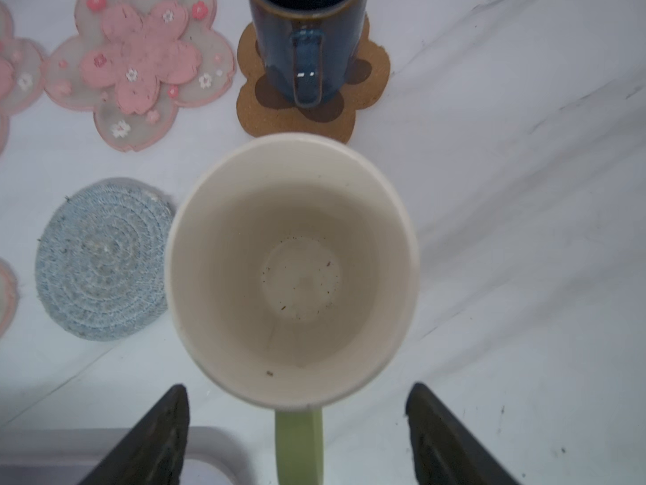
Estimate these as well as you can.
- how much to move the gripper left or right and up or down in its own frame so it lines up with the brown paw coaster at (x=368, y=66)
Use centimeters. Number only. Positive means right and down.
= (5.9, -9.0)
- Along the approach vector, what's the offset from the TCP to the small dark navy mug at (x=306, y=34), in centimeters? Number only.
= 10.8
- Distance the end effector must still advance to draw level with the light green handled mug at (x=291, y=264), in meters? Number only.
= 0.101
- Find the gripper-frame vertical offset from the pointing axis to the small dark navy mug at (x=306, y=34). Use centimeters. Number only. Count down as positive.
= -10.2
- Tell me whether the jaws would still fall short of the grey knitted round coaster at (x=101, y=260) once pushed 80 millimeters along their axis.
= Yep
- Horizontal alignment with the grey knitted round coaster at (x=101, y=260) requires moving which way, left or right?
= left
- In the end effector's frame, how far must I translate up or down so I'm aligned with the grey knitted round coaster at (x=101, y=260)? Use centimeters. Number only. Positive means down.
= 2.4
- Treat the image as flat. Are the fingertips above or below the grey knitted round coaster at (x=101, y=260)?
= Below
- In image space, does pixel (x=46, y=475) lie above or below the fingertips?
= Below
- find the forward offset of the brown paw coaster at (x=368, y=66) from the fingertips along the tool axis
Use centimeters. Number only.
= 18.9
